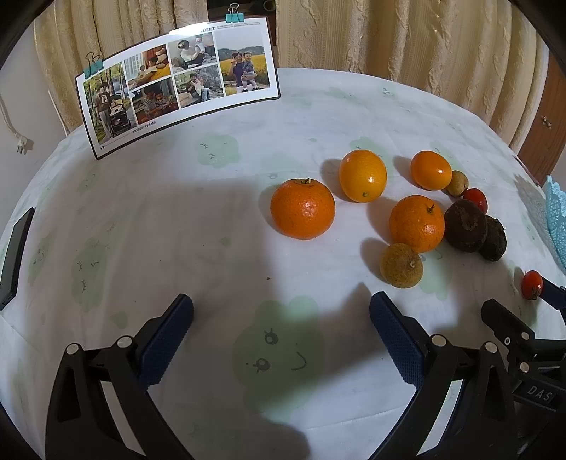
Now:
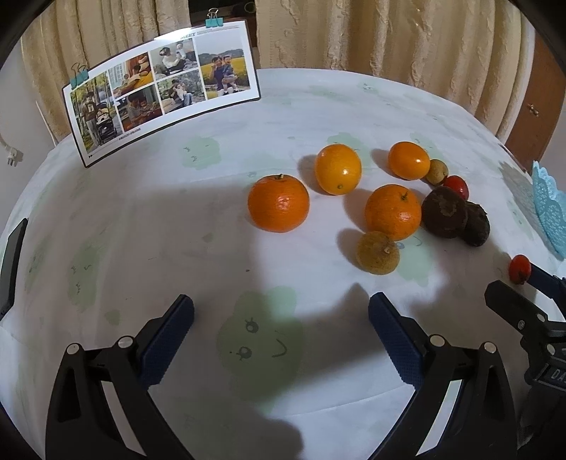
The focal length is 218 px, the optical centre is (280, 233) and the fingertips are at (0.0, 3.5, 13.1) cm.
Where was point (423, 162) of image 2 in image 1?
[445, 173]
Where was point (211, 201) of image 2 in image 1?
[229, 202]
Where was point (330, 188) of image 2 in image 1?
[355, 195]
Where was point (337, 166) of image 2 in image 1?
[364, 173]
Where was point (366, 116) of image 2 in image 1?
[387, 121]
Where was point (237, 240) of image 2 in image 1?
[257, 246]
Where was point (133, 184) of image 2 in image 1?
[146, 180]
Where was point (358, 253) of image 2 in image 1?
[382, 265]
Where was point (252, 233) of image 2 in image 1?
[273, 238]
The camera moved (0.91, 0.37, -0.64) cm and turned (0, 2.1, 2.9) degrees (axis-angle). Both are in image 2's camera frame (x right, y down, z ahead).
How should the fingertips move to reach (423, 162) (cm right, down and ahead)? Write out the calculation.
Same point in image 1: (445, 173)
Lens distortion: too large to triangulate
Depth ≈ 15.8 cm
Right of the camera ≈ 12.8 cm
Down from the camera ≈ -6.4 cm
From the fingertips = (right, down, depth) − fingertips = (12.8, -6.4, 15.8) − (0.0, 3.5, 13.1) = (12.8, -9.9, 2.7) cm
Would the fingertips close on that exact spot? no
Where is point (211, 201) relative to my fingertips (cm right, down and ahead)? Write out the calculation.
Same point in image 1: (229, 202)
Lens distortion: small
Without the rotation = (229, 202) rotated by (0, -2.1, -2.9) degrees = (219, 205)
Shift in x = 219 − 211 = 8 px, too small to triangulate
Depth ≈ 16.3 cm
Right of the camera ≈ -5.4 cm
Down from the camera ≈ -2.5 cm
From the fingertips = (right, down, depth) − fingertips = (-5.4, -2.5, 16.3) − (0.0, 3.5, 13.1) = (-5.4, -6.0, 3.2) cm
Would the fingertips close on that exact spot? no
